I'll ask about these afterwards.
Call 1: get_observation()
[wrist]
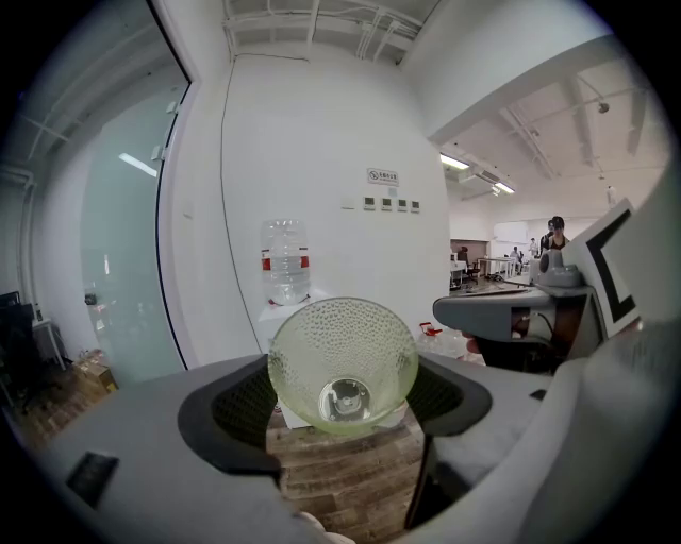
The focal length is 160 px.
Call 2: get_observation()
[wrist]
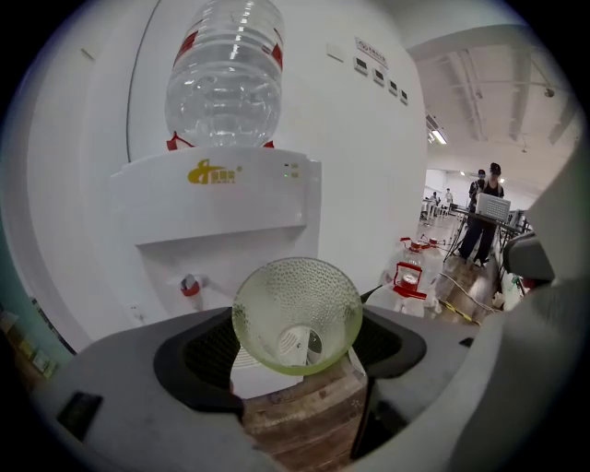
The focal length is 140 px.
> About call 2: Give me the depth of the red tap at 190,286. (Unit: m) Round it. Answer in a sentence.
The red tap at 190,286 has a depth from the camera of 0.16 m.
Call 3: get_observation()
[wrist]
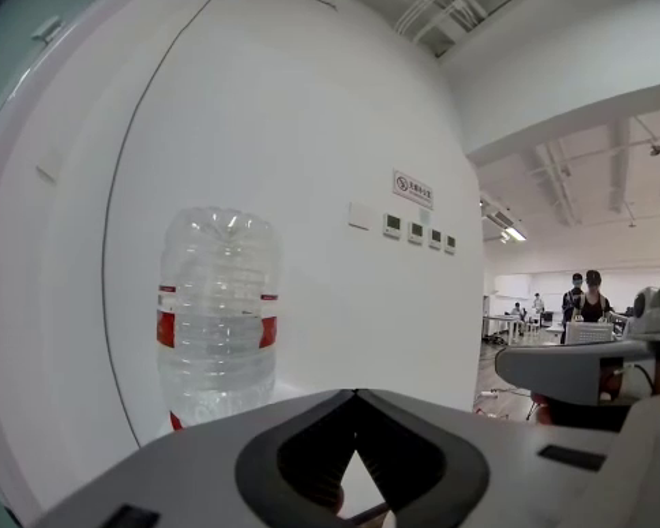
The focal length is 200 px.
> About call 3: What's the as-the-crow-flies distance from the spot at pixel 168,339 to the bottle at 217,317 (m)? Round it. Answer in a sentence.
The real-world distance between the spot at pixel 168,339 and the bottle at 217,317 is approximately 0.10 m.
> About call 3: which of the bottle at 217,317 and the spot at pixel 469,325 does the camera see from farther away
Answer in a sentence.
Of the bottle at 217,317 and the spot at pixel 469,325, the one farther from the camera is the spot at pixel 469,325.
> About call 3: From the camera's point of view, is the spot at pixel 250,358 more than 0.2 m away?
Yes.
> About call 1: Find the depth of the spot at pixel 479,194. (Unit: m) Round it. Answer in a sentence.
The spot at pixel 479,194 has a depth from the camera of 4.24 m.
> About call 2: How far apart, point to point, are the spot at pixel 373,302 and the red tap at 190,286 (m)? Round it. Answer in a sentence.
From the spot at pixel 373,302 to the red tap at 190,286 it is 0.60 m.
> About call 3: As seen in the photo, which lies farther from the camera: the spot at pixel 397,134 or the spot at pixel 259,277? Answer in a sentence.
Of the spot at pixel 397,134 and the spot at pixel 259,277, the more remote from the camera is the spot at pixel 397,134.
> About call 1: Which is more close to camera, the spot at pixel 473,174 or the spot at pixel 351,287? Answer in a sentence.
Out of the spot at pixel 473,174 and the spot at pixel 351,287, closest to the camera is the spot at pixel 351,287.
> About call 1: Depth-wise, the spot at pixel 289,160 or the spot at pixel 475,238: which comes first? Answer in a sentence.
In the depth comparison of the spot at pixel 289,160 and the spot at pixel 475,238, the closer one is the spot at pixel 289,160.
